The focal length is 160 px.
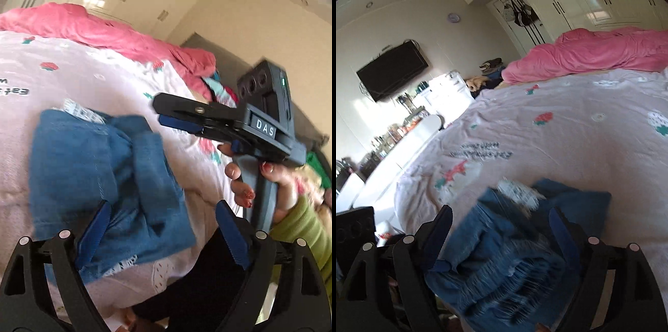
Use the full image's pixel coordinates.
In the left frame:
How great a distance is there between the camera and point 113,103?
12.34 inches

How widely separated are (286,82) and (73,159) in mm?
228

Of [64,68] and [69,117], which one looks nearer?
[69,117]

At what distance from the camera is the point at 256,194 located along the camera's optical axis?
0.500 feet

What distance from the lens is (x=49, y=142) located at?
122 millimetres

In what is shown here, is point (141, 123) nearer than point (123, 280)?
No

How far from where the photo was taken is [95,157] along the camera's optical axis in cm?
13.8

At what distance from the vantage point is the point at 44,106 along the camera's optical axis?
7.38 inches

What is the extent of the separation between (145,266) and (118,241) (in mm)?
80

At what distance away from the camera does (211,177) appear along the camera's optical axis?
333 mm

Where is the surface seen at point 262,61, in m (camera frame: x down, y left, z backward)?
(-0.113, -0.107, -0.120)

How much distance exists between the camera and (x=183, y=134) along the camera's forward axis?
403mm

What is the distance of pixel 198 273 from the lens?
20.7 centimetres

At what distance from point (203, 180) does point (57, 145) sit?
262mm

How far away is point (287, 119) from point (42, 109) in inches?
12.87

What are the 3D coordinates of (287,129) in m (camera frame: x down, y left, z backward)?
(-0.033, -0.114, -0.112)

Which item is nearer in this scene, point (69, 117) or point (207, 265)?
point (69, 117)
